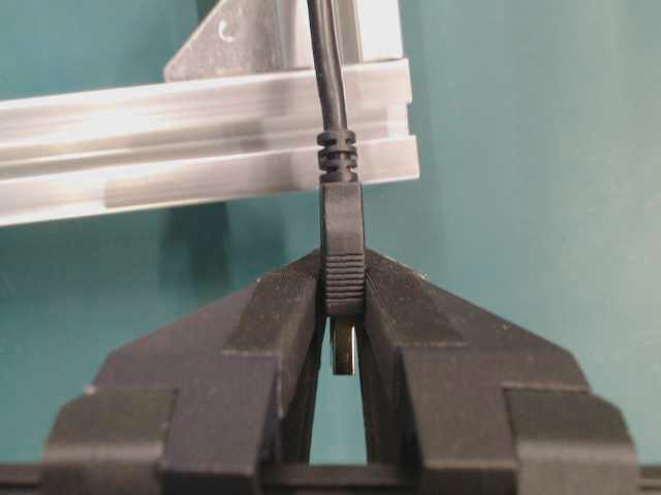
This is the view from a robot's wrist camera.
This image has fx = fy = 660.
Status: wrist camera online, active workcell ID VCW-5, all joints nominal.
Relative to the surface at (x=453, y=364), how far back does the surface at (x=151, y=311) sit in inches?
~4.3 inches
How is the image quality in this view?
The scene is evenly lit and fairly clear, though a little soft and grainy.
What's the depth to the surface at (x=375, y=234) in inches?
~7.4 inches
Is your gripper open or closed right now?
Closed on an object
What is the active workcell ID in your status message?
VCW-5
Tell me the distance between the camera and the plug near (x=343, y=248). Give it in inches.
~5.3 inches
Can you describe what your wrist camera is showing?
Two dark gripper fingers hold a black cable connector with a metal tip, above a teal surface with a silver metal rail and bracket on it.
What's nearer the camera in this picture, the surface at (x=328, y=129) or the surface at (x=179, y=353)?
the surface at (x=179, y=353)
